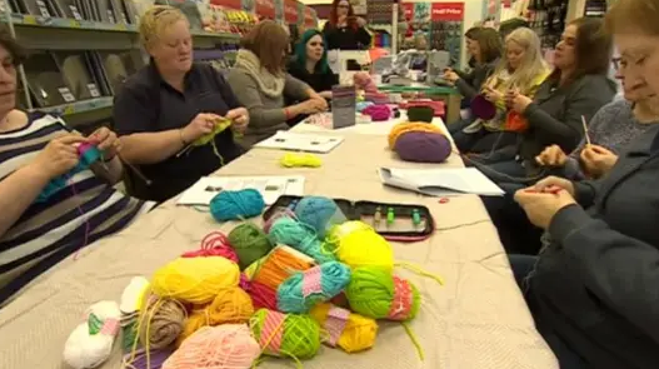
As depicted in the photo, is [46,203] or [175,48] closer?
[46,203]

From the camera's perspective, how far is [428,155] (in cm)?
150

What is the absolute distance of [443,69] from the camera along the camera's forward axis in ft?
15.4

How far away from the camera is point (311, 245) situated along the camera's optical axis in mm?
713

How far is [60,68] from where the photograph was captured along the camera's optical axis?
8.02ft

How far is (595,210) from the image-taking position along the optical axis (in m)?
0.79

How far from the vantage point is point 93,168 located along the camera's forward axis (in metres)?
1.33

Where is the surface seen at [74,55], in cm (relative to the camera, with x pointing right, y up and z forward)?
(-156, 79, 258)

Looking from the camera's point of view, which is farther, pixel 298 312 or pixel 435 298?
pixel 435 298

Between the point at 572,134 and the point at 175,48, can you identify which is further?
the point at 572,134

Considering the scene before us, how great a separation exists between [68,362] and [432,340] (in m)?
0.51

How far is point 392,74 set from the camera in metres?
4.48

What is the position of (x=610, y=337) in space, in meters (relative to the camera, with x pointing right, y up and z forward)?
(0.49, -0.26, 0.74)

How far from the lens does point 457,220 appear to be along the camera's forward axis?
102 centimetres

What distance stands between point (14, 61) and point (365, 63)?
319 cm

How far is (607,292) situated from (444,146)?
934 millimetres

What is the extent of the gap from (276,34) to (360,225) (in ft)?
6.59

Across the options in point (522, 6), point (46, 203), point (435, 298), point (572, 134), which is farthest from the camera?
point (522, 6)

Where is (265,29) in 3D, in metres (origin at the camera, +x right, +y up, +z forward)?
(-0.38, 0.92, 2.50)

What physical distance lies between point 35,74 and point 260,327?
244 centimetres

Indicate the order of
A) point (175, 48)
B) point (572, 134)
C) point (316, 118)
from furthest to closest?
point (316, 118)
point (572, 134)
point (175, 48)

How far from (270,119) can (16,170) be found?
1.52 m

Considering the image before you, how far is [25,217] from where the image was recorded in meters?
1.03
